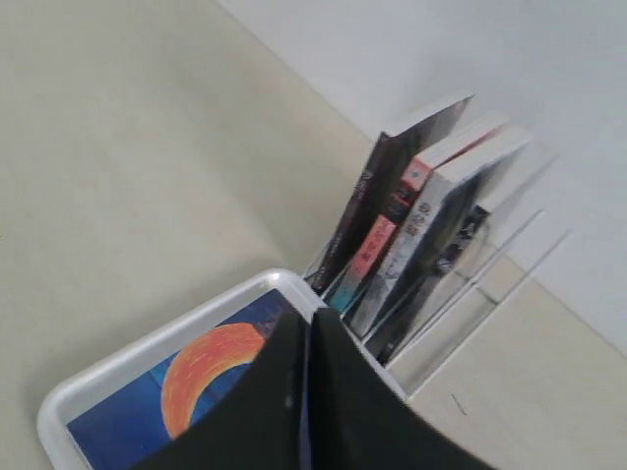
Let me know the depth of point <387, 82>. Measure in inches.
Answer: About 27.0 inches.
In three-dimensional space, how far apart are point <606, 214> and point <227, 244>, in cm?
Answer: Best guess: 42.3 centimeters.
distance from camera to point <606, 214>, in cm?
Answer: The camera is 54.7 centimeters from point <606, 214>.
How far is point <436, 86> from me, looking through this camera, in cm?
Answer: Around 63.2 centimeters.
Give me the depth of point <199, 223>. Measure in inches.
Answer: Roughly 21.5 inches.
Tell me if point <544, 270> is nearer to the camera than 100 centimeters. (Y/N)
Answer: Y
